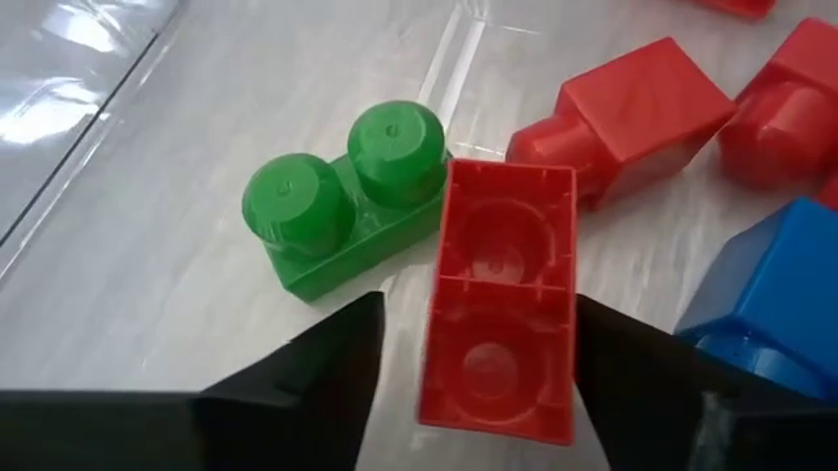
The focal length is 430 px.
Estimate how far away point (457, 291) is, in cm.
8.4
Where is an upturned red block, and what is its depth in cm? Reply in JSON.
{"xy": [500, 308], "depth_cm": 8.6}
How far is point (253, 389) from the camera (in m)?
0.060
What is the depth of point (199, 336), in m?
0.128
